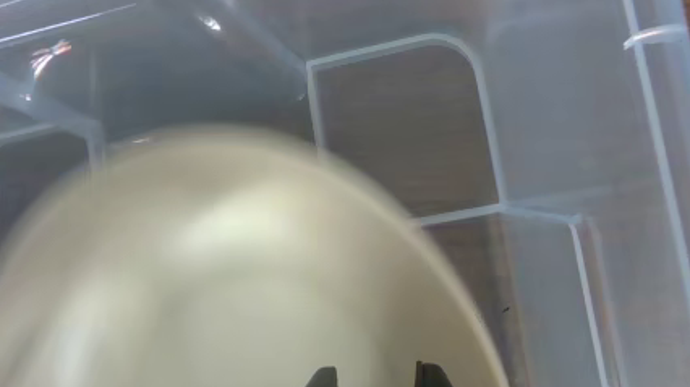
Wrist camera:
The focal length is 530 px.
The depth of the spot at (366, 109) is 8.7 in.
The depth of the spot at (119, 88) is 9.0 in.
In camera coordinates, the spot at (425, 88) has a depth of 8.5 in.
